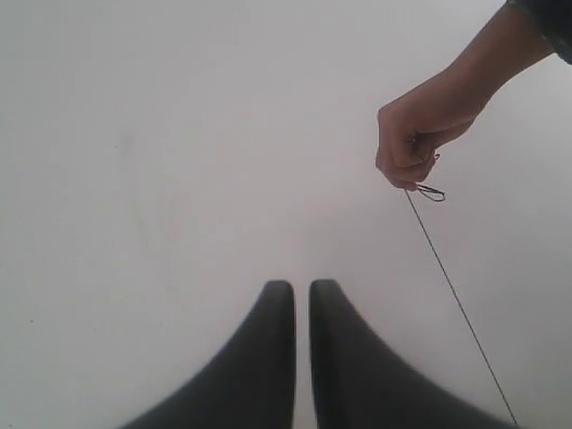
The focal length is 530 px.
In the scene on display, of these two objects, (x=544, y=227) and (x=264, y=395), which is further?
(x=544, y=227)

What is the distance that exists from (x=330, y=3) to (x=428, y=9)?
65 millimetres

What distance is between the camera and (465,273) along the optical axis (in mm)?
287

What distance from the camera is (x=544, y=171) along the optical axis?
0.305m

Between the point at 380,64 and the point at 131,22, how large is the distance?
15.6cm

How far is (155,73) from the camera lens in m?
0.318

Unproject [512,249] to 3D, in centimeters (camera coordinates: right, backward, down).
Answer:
(12.3, -28.9, 1.9)

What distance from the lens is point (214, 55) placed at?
0.323 metres

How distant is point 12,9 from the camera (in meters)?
0.328

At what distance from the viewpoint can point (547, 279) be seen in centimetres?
28.5

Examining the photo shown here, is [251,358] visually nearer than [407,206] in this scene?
Yes

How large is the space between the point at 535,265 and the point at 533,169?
57 millimetres

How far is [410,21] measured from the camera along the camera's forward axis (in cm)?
34.2

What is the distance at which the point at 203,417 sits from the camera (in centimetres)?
6.4

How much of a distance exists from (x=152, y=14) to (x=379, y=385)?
0.316m

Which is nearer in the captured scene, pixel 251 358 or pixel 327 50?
pixel 251 358

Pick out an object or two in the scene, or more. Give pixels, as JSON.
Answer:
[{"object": "string", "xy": [460, 303]}]

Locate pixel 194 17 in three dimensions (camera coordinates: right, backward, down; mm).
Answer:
(-57, -334, -124)
